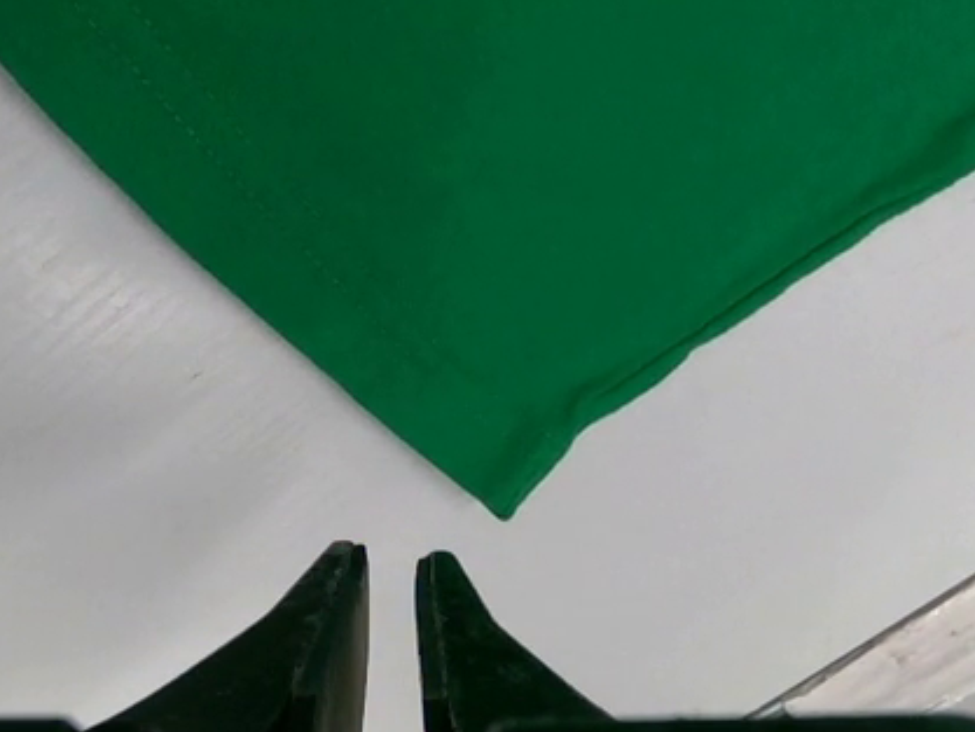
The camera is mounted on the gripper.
Q1. Should the jaws be shifted right to match up with the green t-shirt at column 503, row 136? (yes/no)
A1. Yes.

Q2. Robot self-check: advance 160 mm in gripper direction; still short of the green t-shirt? (yes/no)
A2. No.

